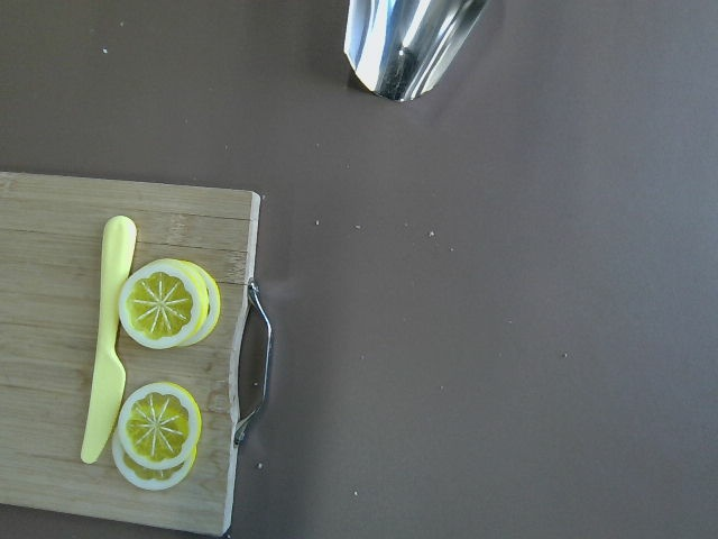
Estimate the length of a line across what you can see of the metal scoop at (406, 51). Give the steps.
True span ≈ 7.6 cm
Edge pixels: (343, 51), (458, 51)
Span in the image = 458 - 343 = 115 px
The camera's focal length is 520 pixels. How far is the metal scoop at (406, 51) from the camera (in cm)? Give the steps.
Depth = focal length * true span / span in the image = 520 * 7.6 / 115 = 34.4 cm
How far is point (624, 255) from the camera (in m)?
0.349
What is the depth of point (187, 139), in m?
0.379
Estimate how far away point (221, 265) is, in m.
0.358
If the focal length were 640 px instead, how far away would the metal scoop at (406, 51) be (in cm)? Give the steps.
Depth = focal length * true span / span in the image = 640 * 7.6 / 115 = 42.3 cm
